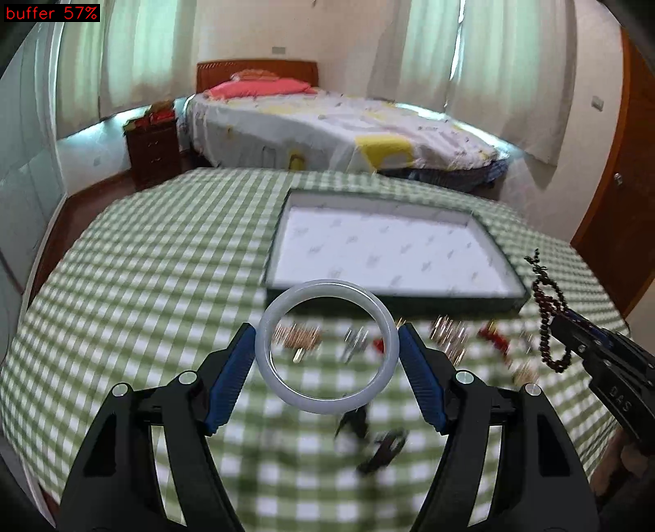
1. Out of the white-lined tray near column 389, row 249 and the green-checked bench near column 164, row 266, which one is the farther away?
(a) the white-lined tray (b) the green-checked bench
(a) the white-lined tray
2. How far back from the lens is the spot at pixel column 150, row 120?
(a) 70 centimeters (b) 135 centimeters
(b) 135 centimeters
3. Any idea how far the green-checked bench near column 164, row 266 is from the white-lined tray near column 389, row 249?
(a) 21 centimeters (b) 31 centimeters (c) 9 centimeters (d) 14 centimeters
(b) 31 centimeters
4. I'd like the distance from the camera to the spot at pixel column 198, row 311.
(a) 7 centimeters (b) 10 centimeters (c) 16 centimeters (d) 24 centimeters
(d) 24 centimeters
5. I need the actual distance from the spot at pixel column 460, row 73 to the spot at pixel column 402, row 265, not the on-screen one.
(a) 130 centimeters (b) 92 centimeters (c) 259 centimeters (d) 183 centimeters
(d) 183 centimeters
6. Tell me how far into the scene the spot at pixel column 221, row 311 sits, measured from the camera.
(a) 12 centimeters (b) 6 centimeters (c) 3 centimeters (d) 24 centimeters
(d) 24 centimeters
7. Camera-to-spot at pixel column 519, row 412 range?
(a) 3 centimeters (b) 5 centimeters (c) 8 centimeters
(b) 5 centimeters
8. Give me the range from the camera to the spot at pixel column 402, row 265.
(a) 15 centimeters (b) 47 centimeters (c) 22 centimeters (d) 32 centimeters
(d) 32 centimeters
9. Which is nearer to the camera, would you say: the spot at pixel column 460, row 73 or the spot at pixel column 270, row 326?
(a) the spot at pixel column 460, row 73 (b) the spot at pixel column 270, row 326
(b) the spot at pixel column 270, row 326
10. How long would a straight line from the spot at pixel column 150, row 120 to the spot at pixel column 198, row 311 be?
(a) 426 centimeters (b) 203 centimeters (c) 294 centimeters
(b) 203 centimeters
